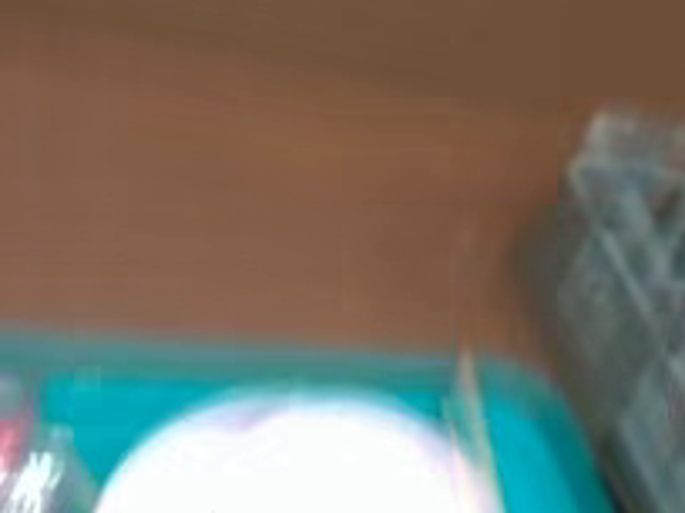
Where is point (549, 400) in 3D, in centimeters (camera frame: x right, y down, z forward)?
(11.4, 8.0, 59.4)

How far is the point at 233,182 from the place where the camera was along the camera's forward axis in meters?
0.653

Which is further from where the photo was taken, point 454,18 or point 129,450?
point 454,18

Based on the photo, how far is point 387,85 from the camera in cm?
77.6

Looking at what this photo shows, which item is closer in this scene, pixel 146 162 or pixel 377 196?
pixel 146 162

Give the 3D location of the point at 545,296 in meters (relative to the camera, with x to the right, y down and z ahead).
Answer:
(0.123, 0.024, 0.651)

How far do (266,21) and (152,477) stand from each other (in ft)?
1.147

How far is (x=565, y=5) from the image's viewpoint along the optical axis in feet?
2.446

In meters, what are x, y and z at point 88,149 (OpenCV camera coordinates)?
(-0.133, -0.058, 0.631)

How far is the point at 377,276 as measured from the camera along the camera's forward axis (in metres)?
0.634

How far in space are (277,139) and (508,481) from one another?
0.265 m

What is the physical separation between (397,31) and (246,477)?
376mm

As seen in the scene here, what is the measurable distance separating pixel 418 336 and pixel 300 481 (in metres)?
0.159

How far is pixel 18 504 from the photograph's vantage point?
430 millimetres

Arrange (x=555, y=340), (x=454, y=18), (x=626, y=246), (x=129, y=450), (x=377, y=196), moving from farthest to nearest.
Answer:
(x=454, y=18)
(x=377, y=196)
(x=555, y=340)
(x=626, y=246)
(x=129, y=450)

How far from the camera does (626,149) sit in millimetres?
657

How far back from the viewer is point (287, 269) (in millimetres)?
615

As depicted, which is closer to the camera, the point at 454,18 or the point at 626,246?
the point at 626,246

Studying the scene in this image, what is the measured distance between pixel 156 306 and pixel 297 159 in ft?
0.525

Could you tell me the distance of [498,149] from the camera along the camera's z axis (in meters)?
0.771

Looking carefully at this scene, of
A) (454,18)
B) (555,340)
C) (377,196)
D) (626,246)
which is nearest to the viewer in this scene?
(626,246)

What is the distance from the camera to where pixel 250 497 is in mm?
461

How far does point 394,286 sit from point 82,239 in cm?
16.8
